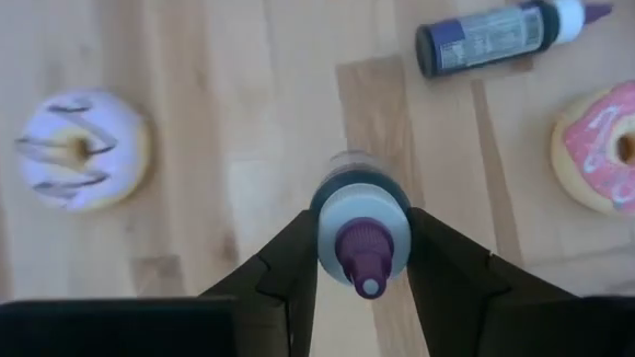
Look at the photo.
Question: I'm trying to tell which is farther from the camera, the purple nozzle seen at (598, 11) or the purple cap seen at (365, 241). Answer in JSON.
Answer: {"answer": "purple nozzle"}

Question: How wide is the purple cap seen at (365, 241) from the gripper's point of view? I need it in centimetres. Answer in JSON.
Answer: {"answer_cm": 1.4}

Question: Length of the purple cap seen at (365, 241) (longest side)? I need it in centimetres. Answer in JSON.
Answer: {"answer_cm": 2.0}

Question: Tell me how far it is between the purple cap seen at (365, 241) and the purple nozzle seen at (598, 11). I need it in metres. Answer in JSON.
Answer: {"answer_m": 0.233}

